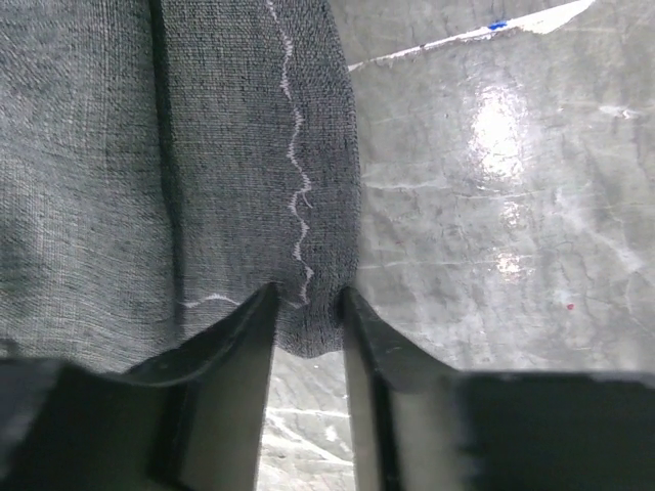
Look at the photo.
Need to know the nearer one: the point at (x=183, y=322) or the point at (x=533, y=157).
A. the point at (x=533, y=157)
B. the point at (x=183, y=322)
A
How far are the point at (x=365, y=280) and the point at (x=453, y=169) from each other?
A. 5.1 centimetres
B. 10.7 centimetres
A
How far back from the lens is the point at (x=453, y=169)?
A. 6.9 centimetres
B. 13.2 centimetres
B
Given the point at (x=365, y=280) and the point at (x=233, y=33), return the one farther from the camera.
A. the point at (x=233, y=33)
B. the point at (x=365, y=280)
B
